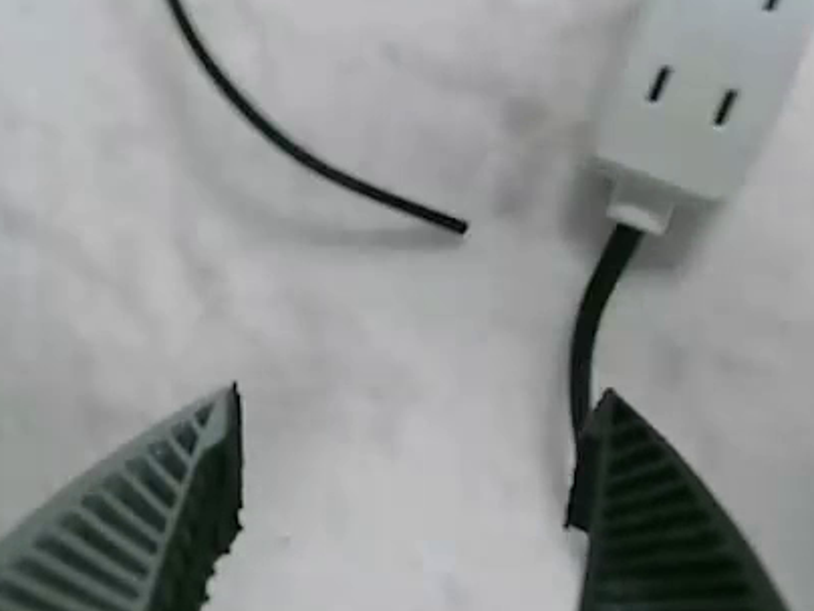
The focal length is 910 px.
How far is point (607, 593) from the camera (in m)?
0.090
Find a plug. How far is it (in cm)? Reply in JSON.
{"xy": [690, 107], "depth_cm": 16.9}
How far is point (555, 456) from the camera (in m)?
0.188
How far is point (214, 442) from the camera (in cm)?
11.2
